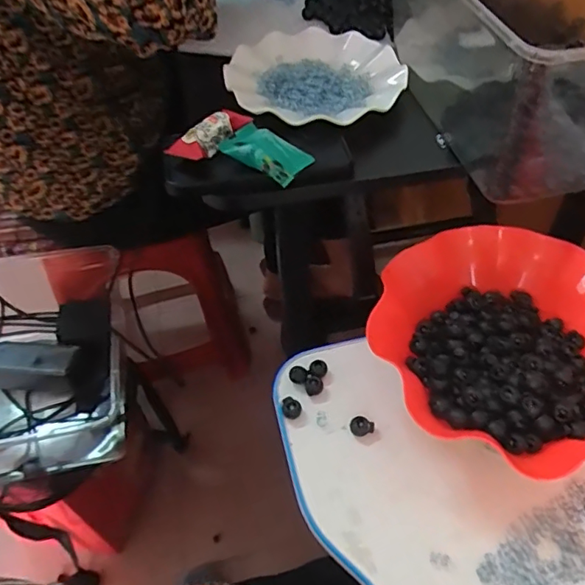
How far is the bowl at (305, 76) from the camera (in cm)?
55.1
